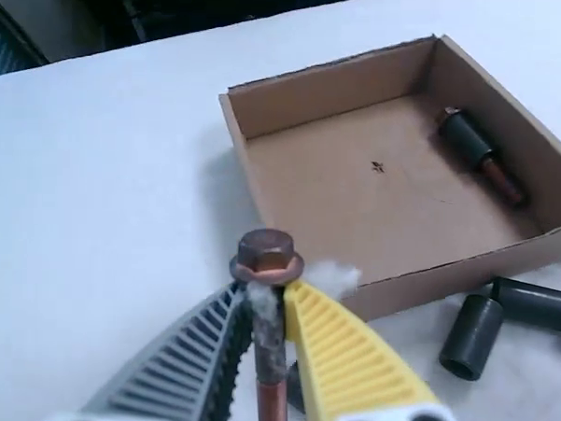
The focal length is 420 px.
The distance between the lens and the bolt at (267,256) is 12 centimeters.
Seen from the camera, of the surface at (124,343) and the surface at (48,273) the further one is the surface at (48,273).
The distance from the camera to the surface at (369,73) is 28 centimeters.
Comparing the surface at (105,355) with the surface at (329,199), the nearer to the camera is the surface at (105,355).
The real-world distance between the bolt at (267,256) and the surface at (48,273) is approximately 21 centimeters.
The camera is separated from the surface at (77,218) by 29 centimeters.
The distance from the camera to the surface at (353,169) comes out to 28 centimeters.
